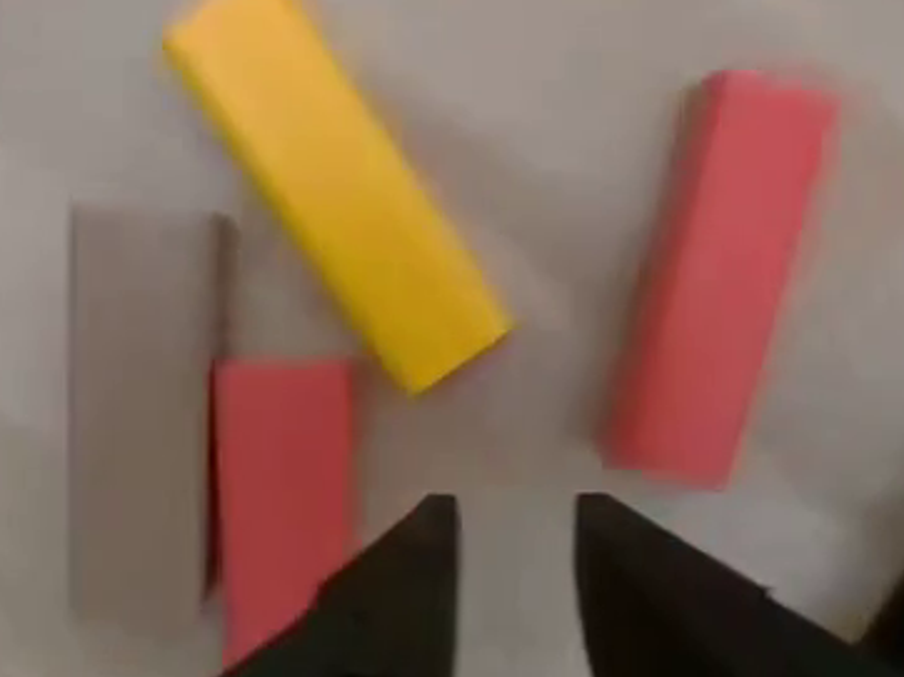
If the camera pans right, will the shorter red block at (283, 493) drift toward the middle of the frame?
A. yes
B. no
B. no

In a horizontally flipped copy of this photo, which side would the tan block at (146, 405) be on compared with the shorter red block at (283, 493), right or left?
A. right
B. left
A. right

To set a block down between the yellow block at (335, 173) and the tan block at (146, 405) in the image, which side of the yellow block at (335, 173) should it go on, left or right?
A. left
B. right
A. left

